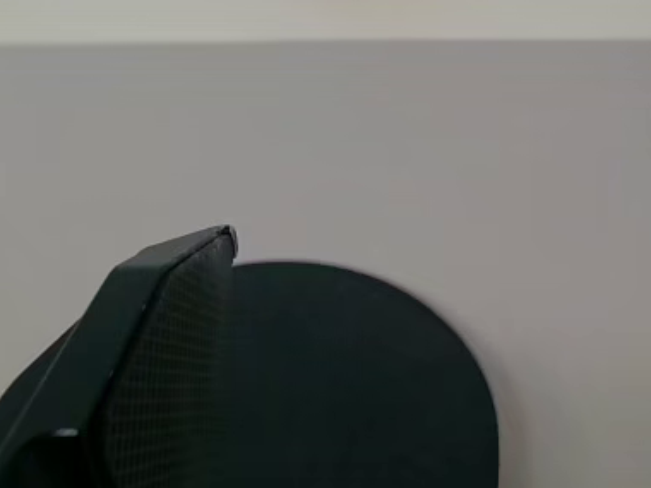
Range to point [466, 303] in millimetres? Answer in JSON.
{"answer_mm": 270}
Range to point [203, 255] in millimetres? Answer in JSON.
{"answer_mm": 91}
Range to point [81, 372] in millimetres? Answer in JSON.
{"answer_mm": 67}
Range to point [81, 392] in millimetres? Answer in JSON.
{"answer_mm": 64}
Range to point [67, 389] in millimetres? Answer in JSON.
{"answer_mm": 65}
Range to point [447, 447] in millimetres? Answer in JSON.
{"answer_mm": 209}
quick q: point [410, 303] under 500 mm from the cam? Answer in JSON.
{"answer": true}
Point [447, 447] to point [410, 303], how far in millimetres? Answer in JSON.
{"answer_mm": 62}
